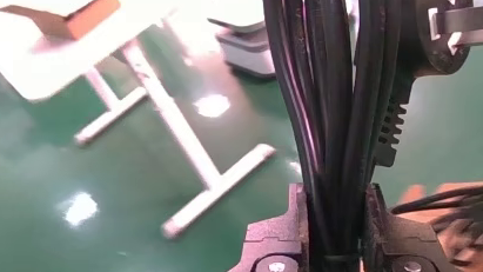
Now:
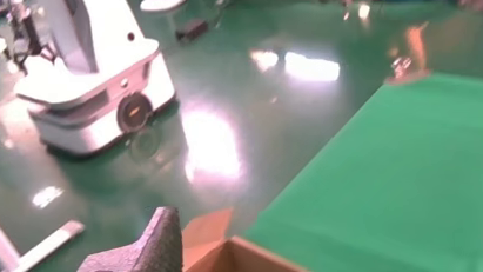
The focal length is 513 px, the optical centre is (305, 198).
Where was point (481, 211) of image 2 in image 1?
out of view
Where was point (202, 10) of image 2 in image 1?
out of view
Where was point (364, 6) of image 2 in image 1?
out of view
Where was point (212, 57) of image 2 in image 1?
out of view
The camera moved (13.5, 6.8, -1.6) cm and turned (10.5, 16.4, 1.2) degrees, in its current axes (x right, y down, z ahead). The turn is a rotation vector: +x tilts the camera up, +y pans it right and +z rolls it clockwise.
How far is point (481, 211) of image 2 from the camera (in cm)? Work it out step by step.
In image 1: out of view, so can't triangulate
Depth by eye ≈ 57.9 cm
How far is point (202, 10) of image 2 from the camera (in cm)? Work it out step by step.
In image 1: out of view, so can't triangulate
Depth by eye ≈ 347.9 cm
